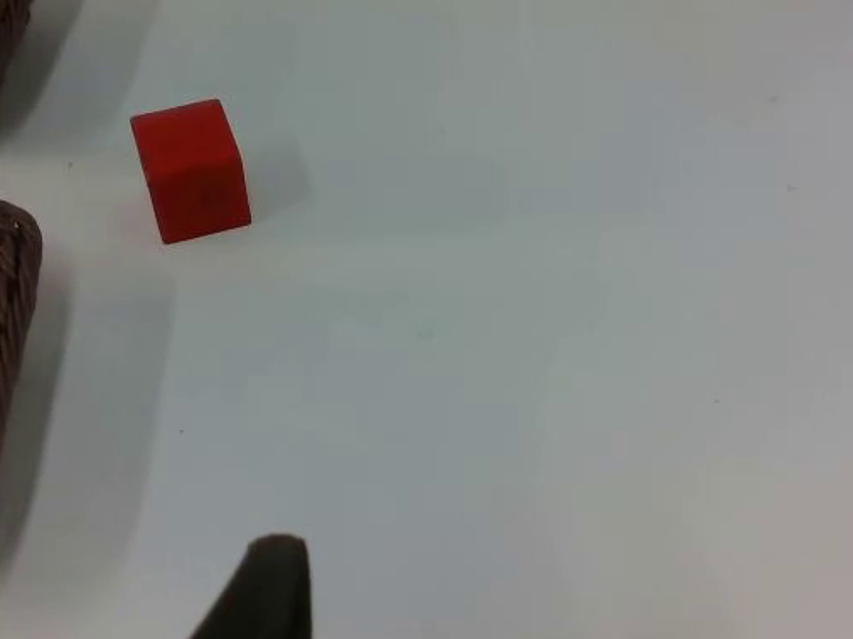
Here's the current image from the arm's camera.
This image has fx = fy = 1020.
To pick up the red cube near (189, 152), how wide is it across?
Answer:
1.9 inches.
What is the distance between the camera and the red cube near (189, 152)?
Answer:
20.3 inches.
